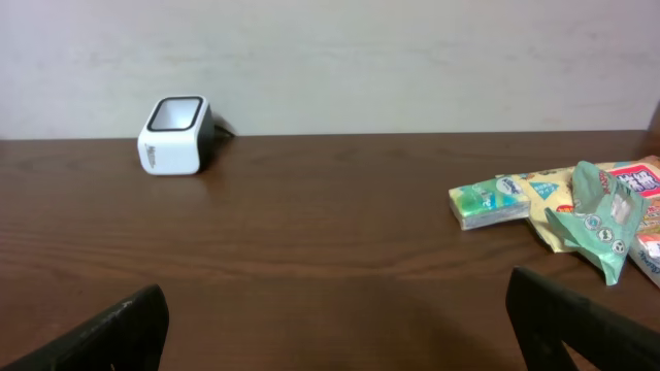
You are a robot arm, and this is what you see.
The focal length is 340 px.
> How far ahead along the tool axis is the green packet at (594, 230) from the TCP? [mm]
Roughly 200 millimetres
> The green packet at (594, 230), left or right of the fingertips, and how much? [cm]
25.5 centimetres to the right
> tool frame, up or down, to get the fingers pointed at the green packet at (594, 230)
Down
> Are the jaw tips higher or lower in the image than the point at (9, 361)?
Higher
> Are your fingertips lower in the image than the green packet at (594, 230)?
Yes
